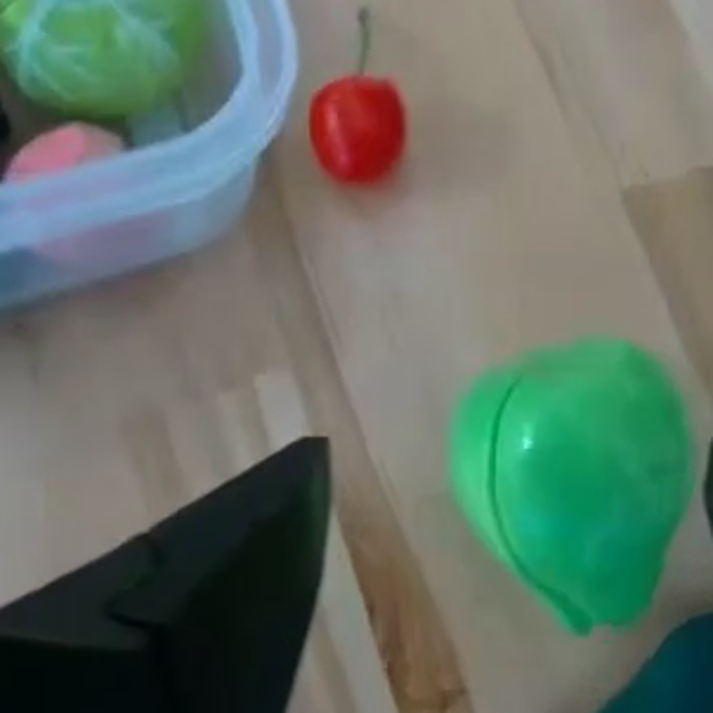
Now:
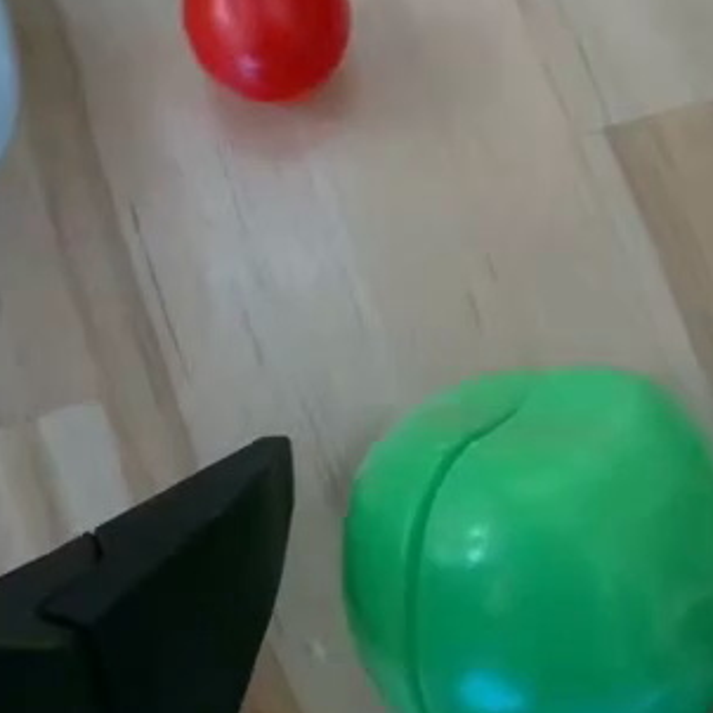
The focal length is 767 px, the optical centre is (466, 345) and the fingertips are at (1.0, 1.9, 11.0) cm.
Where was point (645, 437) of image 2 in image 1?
[624, 372]
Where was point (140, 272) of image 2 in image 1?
[314, 288]
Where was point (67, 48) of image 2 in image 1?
[268, 157]
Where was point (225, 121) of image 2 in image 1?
[336, 193]
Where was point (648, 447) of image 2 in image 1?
[624, 376]
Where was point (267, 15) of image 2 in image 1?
[366, 127]
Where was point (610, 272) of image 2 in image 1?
[621, 286]
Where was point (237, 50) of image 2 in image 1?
[338, 151]
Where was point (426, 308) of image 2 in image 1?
[495, 309]
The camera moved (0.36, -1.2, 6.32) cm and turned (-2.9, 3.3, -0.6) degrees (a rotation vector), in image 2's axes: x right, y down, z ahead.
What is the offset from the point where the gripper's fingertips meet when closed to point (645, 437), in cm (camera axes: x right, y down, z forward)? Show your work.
In image 1: (624, 372)
Lens distortion: small
With the camera's turn undone = (624, 372) rotated by (2.9, -3.3, 0.6) degrees = (578, 334)
Shift in y = 334 - 437 = -103 px
Pixels from centre = 334 - 345 = -11 px
Depth = (focal length * move down - pixels from centre * move ahead) / shift = (767 * (-1.2) - (-11) * 6.32) / (-103) = (-920.4 - (-69.52)) / (-103) = -850.88 / (-103) = 8.3 cm
Right of the camera = (x - centre x) * depth / focal length = (645 - 466) * 8.3 / 767 = 1.9 cm
Down from the camera = (y - centre y) * depth / focal length = (437 - 345) * 8.3 / 767 = 1.0 cm
Offset = (right, down, depth) - fingertips = (1.9, 1.0, 8.3) - (1.0, 1.9, 11.0) = (0.9, -0.9, -2.7) cm
Between the fingers? maybe
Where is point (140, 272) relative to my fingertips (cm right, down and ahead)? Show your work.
In image 1: (314, 288)
Lens distortion: small
With the camera's turn undone = (314, 288) rotated by (2.9, -3.3, 0.6) degrees = (267, 246)
Shift in x = 267 - 140 = 127 px
Pixels from centre = 267 - 466 = -199 px
Depth = (focal length * move right - pixels from centre * move ahead) / shift = (767 * 0.36 - (-199) * 6.32) / 127 = (276.12 - (-1257.68)) / 127 = 1533.8 / 127 = 12.1 cm
Right of the camera = (x - centre x) * depth / focal length = (140 - 466) * 12.1 / 767 = -5.1 cm
Down from the camera = (y - centre y) * depth / focal length = (272 - 345) * 12.1 / 767 = -1.2 cm
Offset = (right, down, depth) - fingertips = (-5.1, -1.2, 12.1) - (1.0, 1.9, 11.0) = (-6.1, -3.1, 1.1) cm
Between the fingers? no
